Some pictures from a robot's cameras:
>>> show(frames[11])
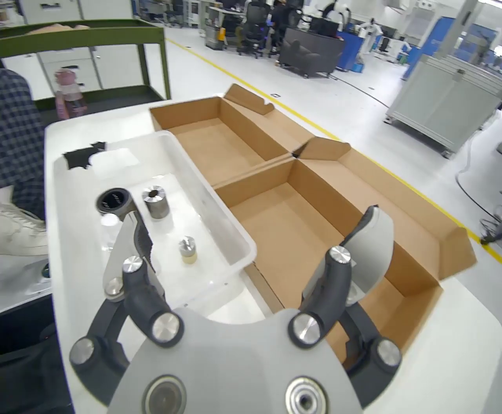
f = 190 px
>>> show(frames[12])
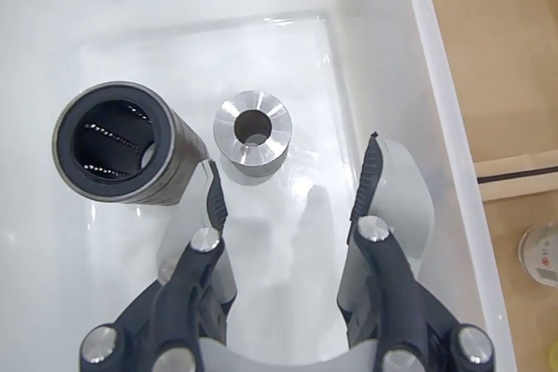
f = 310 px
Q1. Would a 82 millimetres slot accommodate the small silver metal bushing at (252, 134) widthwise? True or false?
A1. True

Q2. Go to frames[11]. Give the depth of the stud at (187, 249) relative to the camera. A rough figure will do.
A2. The distance between the lens and the stud at (187, 249) is 277 millimetres.

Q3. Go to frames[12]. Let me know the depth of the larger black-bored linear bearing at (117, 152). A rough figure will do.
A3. Along the camera's viewing axis, the larger black-bored linear bearing at (117, 152) is 149 millimetres out.

